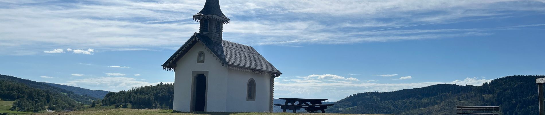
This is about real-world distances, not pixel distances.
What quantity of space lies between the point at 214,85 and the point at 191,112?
2.25 meters

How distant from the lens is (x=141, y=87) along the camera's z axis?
208 ft

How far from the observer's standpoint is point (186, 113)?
84.3 ft

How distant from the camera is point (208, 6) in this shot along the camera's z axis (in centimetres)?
3094

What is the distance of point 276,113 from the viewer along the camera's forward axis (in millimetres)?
24969

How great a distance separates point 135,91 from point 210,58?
126 feet

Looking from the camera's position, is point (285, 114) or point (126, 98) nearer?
point (285, 114)

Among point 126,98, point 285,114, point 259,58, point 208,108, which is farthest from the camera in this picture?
point 126,98

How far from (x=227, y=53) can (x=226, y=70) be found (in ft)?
5.85

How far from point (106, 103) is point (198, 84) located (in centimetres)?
3232

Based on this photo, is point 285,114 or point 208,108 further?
point 208,108

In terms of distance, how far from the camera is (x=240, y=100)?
2852cm

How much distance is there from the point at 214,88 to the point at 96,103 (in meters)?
41.0

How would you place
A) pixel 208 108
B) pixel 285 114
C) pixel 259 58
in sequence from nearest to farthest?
pixel 285 114
pixel 208 108
pixel 259 58

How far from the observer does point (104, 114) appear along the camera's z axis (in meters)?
23.1

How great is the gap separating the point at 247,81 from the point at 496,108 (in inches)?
602

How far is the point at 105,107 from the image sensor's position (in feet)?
155

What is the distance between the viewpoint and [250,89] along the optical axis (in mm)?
30047

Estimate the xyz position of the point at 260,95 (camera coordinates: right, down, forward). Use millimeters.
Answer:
(-911, 2775, 30828)

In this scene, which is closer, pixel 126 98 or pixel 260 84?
pixel 260 84

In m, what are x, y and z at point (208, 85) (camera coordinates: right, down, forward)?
(-4.17, 1.81, 27.61)

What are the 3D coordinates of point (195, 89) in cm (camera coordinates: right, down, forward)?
(-517, 216, 2825)

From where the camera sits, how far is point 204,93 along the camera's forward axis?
28391 millimetres
